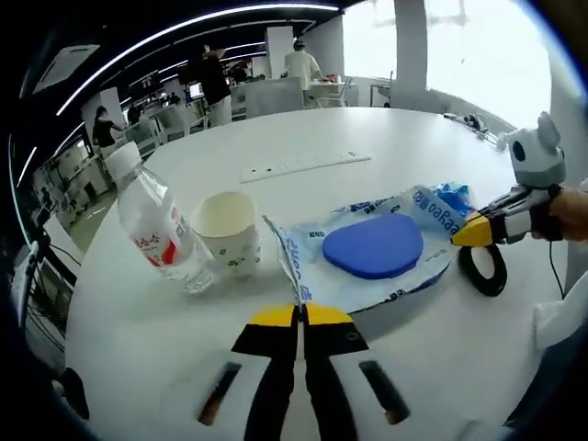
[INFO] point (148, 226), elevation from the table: 11.3 centimetres.
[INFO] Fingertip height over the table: 7.2 centimetres.
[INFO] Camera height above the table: 19.4 centimetres.
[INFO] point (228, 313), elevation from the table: 0.0 centimetres.
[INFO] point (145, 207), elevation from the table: 12.6 centimetres.
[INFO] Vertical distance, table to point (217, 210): 7.3 centimetres.
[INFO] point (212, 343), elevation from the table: 0.0 centimetres.
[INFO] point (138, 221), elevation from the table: 11.9 centimetres.
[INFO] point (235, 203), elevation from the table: 7.6 centimetres.
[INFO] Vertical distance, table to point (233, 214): 7.1 centimetres.
